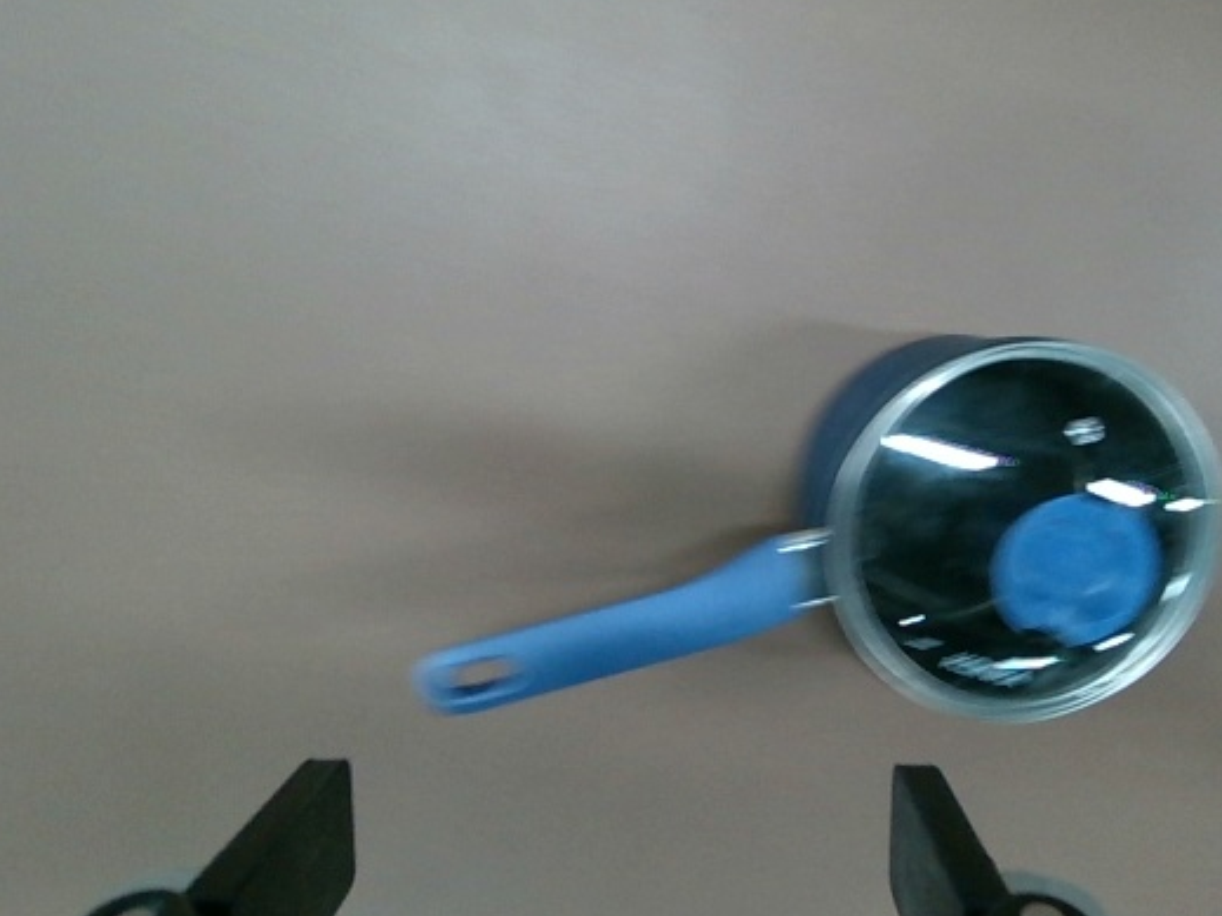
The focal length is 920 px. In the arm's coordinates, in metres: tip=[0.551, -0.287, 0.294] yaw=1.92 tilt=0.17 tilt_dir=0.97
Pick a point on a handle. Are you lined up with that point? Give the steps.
Handle: pixel (761, 589)
Going straight down, the gripper lands at: (602, 429)
Gap right in the picture ≈ 0.065 m
Gap up in the picture ≈ -0.056 m
Picture right, in the arm's axes = (cos(yaw), sin(yaw)) = (cos(1.92), sin(1.92)) = (-0.342, 0.940)
Picture up, in the arm's axes = (-sin(yaw), cos(yaw)) = (-0.940, -0.342)
Move = gap right × picture right + gap up × picture up = 0.065 × (-0.342, 0.940) + (-0.056) × (-0.940, -0.342) = (0.030, 0.080) m
New position = tip + move = (0.551, -0.287) + (0.030, 0.080) = (0.581, -0.207) m
Length of the move = √(0.030² + 0.080²) = 0.085 m
Lined up (within 0.02 m)? 0.085 ≥ 0.02, so no
